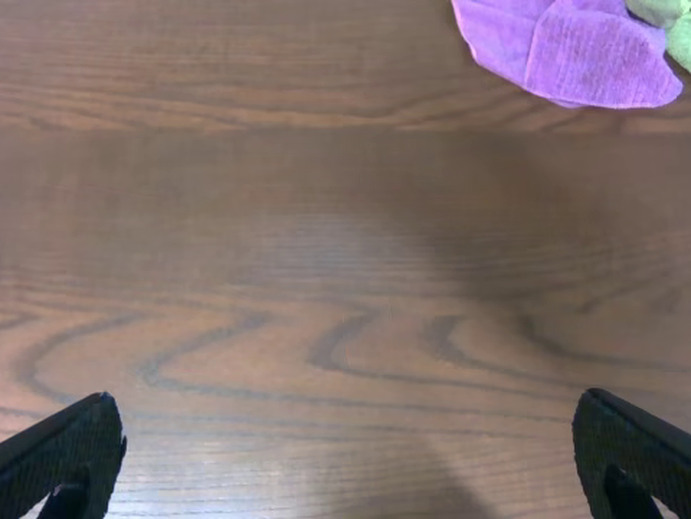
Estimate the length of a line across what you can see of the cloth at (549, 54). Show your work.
Real size ~ 16.3 cm
Edge pixels: (472, 54), (662, 54)
Apparent size = 662 - 472 = 190 px
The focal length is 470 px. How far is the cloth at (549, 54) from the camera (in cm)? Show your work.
Distance from the camera = focal length * real size / apparent size = 470 * 16.3 / 190 = 40.3 cm
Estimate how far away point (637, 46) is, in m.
0.385
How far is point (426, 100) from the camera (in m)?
0.459
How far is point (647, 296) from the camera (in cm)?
39.8
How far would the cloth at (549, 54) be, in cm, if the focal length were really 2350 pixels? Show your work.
Distance from the camera = focal length * real size / apparent size = 2350 * 16.3 / 190 = 201.6 cm
